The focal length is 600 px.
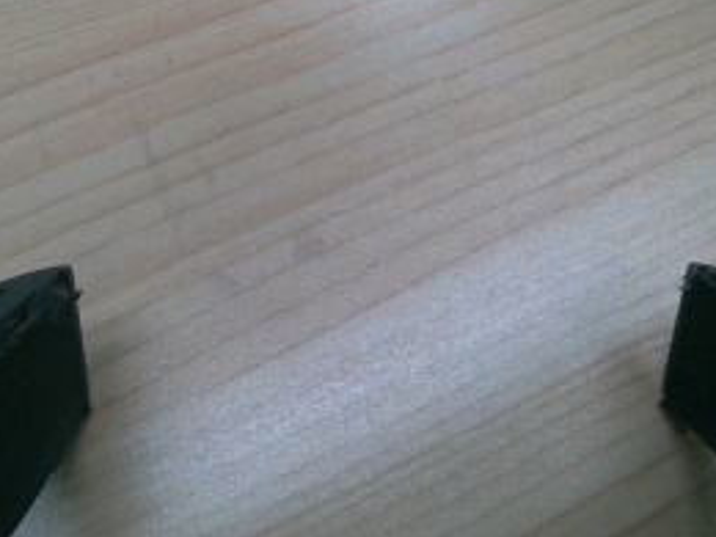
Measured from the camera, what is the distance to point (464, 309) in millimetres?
105

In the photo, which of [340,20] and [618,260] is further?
[340,20]

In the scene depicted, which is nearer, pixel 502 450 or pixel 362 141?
pixel 502 450

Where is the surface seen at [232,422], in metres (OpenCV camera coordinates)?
(-0.020, 0.025, 0.095)

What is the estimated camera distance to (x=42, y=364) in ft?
0.236

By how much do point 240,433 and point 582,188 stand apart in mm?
77

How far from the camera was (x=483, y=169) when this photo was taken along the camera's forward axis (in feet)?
0.386

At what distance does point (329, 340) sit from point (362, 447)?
0.72 inches

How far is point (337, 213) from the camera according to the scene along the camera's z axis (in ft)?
0.367

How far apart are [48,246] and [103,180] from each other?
16mm

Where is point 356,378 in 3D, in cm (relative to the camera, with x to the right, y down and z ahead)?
(0.0, 1.8, 9.9)

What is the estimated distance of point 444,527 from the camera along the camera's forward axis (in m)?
0.090

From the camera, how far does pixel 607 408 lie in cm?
9.9

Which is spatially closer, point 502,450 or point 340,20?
point 502,450

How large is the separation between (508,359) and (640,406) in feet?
0.071

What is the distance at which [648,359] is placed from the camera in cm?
10.3

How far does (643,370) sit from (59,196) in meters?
0.109

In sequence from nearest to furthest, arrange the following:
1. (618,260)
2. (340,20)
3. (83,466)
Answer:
(83,466) < (618,260) < (340,20)

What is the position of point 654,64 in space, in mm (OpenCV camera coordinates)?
(63, -44, 131)

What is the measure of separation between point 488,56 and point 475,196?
3.6 centimetres

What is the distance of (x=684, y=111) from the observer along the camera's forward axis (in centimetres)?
12.6

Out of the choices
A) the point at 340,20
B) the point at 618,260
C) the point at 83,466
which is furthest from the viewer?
the point at 340,20

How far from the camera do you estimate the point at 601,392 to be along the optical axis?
0.330 ft
